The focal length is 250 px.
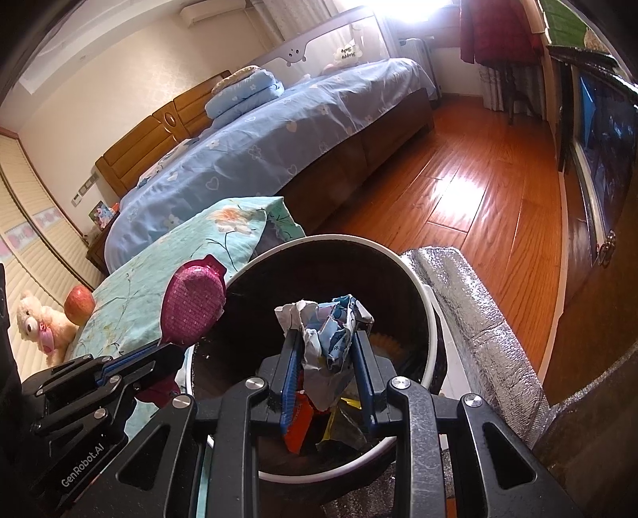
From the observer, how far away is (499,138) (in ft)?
3.34

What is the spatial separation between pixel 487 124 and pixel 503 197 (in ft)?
2.95

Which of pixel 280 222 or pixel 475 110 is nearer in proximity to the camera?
pixel 280 222

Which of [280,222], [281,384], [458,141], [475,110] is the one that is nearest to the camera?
[281,384]

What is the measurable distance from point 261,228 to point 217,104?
1597 mm

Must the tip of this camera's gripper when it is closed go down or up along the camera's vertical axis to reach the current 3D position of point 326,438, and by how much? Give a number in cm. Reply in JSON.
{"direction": "down", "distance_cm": 9.0}

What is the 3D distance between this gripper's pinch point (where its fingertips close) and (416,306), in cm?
7.2

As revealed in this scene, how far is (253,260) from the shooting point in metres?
0.23

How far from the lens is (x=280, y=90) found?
1.44m

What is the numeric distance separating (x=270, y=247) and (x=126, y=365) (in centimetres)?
33.1

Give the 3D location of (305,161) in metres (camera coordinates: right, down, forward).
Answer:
(-0.062, -0.366, 0.743)

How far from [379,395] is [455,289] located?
38.3cm

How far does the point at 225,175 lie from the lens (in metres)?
0.59

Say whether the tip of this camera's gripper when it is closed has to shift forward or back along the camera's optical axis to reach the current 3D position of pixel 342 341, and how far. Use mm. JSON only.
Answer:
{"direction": "back", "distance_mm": 25}

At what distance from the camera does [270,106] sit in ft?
2.25

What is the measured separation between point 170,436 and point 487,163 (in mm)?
1336

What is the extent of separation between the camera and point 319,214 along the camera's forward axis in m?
0.90

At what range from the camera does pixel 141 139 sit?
5.407ft

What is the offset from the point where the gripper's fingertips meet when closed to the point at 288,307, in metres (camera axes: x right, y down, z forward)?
(-0.020, -0.018, 0.000)

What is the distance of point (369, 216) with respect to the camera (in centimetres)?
94.4

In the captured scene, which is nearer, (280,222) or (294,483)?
(294,483)

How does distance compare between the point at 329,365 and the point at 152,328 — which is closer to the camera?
the point at 329,365

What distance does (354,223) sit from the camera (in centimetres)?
94.9

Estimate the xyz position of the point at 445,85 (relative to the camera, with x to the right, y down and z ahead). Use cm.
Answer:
(110.5, -172.4, 154.6)

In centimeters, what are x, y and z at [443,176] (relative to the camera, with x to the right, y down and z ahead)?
(53.6, -43.6, 95.1)

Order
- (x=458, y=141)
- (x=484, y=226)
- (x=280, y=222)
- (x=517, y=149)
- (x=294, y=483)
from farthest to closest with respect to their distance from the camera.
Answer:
(x=458, y=141) > (x=517, y=149) > (x=484, y=226) > (x=280, y=222) > (x=294, y=483)

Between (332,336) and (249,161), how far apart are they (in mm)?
655
